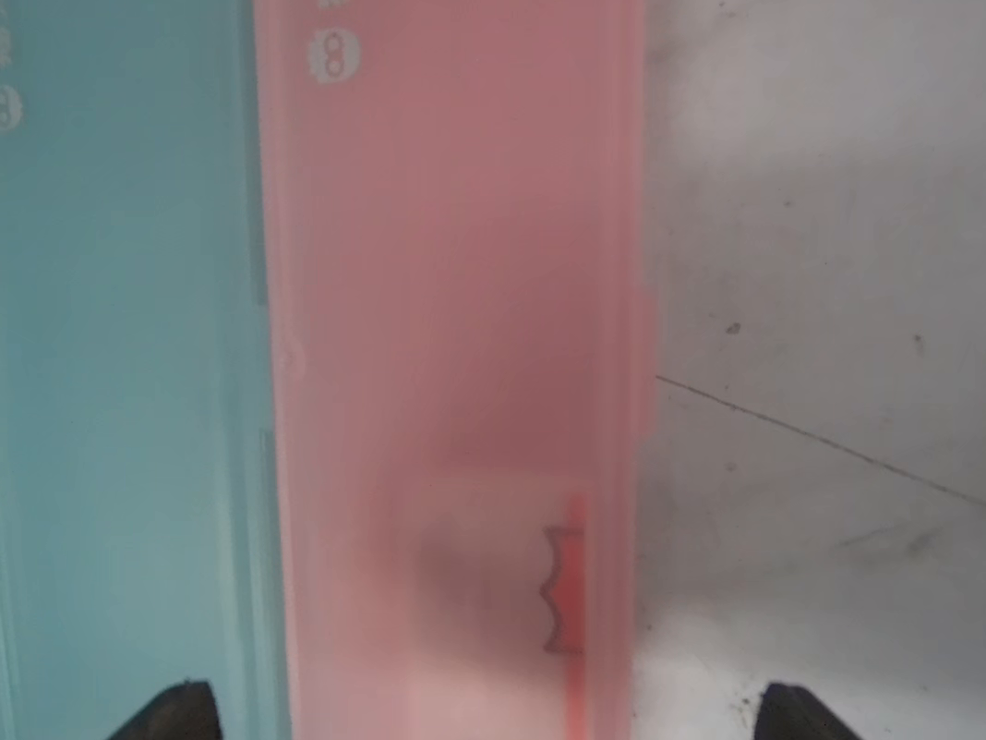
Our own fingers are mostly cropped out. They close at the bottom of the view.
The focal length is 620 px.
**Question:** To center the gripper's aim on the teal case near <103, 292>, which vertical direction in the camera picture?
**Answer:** Up

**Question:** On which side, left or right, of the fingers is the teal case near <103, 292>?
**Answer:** Left

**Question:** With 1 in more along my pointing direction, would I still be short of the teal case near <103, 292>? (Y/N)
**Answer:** Y

